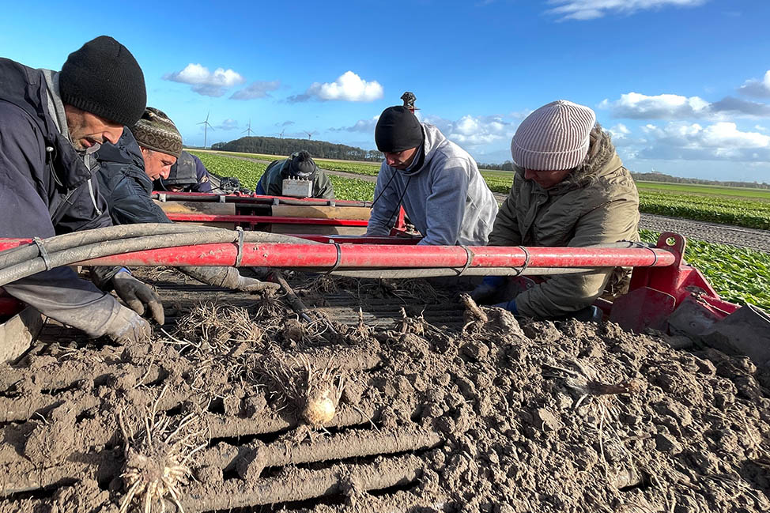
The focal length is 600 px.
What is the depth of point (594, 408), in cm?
119.7
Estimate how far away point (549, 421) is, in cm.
115.4
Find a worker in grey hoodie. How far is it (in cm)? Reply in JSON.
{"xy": [428, 184], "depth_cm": 237.4}
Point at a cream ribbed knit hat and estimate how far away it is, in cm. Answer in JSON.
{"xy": [553, 137], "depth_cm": 169.4}
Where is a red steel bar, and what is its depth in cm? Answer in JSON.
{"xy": [334, 253], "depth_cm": 126.2}
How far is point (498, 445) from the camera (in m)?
1.11
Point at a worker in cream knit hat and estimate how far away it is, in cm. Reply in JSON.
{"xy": [564, 210], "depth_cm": 179.9}
